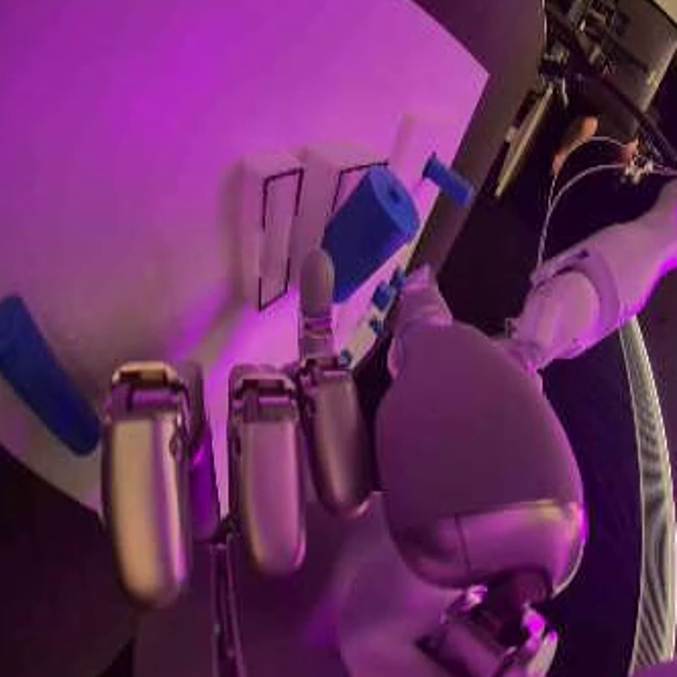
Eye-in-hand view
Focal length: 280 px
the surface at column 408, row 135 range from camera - 16.2 cm.
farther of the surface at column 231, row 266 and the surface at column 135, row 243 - The surface at column 231, row 266.
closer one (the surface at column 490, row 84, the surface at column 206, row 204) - The surface at column 206, row 204.
